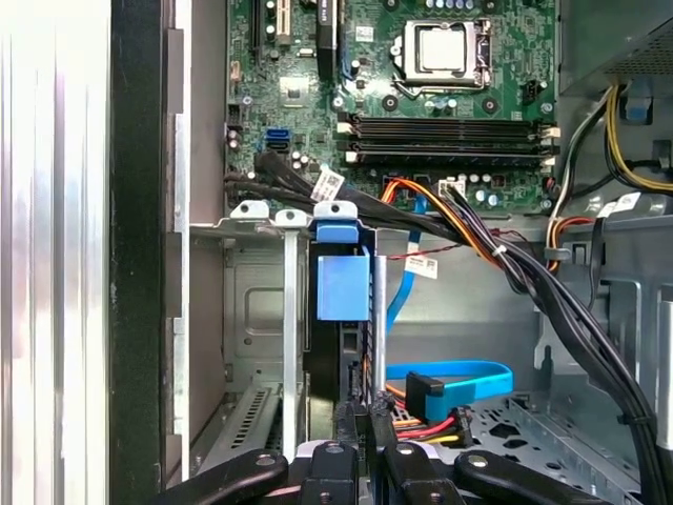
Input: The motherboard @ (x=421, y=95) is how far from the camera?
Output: 0.307 m
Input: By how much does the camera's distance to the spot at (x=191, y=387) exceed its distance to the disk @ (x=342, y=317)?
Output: 0.058 m
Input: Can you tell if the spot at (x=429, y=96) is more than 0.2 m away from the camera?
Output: yes
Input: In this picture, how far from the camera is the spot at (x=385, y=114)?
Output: 0.306 m
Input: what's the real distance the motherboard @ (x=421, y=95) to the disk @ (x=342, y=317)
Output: 0.209 m
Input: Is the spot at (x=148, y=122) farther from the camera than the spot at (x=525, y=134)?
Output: no
